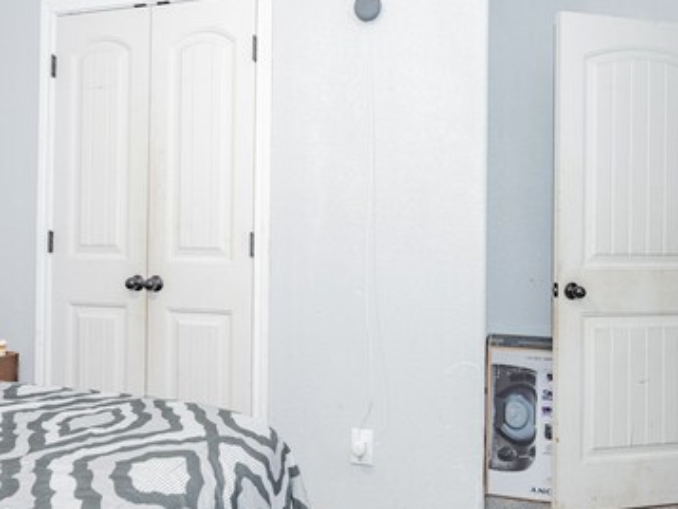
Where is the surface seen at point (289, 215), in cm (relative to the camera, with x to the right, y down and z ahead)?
(-19, -15, 237)

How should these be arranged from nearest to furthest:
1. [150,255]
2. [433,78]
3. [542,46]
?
[433,78]
[150,255]
[542,46]

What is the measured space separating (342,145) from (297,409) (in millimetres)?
1028

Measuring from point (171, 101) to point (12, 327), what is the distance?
126cm

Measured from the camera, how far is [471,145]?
215 cm

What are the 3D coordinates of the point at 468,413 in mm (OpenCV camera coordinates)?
(461, 564, 2185)

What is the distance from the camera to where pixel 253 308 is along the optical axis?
7.97 feet

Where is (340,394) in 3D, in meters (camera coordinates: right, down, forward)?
(0.01, 0.53, 2.32)

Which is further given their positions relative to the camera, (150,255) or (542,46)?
(542,46)

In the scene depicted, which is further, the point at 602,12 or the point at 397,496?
the point at 602,12

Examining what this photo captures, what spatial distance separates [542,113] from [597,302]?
1035 millimetres

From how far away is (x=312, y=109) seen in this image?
2.33 meters

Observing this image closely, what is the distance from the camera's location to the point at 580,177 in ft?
8.53

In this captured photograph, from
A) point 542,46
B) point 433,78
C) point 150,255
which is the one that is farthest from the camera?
point 542,46

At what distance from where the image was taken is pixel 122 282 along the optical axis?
103 inches

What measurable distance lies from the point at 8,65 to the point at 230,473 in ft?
7.87

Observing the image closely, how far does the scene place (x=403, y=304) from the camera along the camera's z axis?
2.25 metres

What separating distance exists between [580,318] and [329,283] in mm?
1106

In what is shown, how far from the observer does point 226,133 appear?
8.06 ft

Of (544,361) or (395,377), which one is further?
(544,361)

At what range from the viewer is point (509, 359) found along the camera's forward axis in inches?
111

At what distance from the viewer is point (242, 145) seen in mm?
2430

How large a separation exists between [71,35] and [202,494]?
7.55ft
